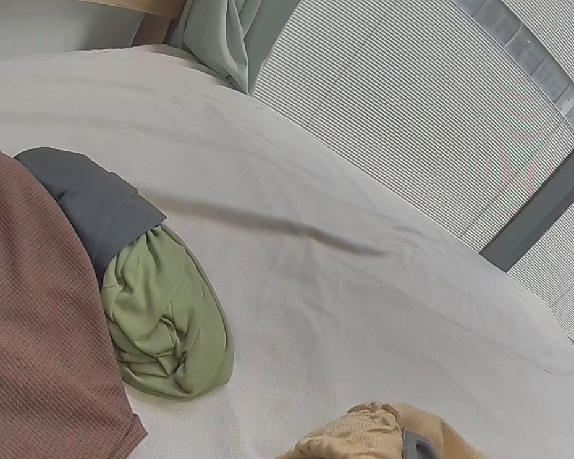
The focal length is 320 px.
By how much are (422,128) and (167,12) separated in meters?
0.946

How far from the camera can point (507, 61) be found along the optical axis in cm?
95.1

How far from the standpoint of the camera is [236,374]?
0.836 feet

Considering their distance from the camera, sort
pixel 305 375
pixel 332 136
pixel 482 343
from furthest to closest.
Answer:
pixel 332 136, pixel 482 343, pixel 305 375

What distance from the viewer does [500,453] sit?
28.1 centimetres

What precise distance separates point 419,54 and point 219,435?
3.952 feet

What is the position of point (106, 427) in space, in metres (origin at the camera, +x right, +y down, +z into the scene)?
(-0.112, 0.107, 0.162)

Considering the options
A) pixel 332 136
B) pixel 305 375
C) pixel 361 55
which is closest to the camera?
pixel 305 375

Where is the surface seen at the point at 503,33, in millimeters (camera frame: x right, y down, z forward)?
(732, -762, 910)

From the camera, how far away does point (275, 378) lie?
268 mm

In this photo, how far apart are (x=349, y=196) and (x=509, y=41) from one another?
0.910 metres

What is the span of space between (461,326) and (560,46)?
4.045ft

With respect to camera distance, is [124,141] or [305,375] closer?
[305,375]

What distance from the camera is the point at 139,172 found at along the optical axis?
0.399 metres

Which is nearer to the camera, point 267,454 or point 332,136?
point 267,454

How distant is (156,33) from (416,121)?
0.944m

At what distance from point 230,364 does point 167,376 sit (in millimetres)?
55

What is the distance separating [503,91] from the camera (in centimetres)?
100.2

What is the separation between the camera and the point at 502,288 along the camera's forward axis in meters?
0.951

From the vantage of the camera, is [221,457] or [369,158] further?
[369,158]

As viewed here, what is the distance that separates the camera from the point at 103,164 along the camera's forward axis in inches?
14.71

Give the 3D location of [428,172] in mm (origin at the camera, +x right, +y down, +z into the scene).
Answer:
(547, -239, 1185)

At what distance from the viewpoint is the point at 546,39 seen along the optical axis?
0.881 m
